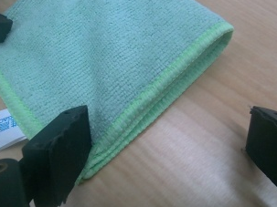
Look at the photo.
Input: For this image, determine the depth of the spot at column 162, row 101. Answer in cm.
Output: Roughly 10.6 centimetres
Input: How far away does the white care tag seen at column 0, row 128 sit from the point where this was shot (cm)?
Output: Roughly 11.1 centimetres
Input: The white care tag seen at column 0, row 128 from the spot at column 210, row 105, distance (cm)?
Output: Roughly 11.6 centimetres
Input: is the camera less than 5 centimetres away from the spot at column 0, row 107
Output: No
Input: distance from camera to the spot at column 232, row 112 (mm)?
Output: Roughly 107 millimetres
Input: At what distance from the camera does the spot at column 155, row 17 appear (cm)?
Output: Roughly 10.1 centimetres
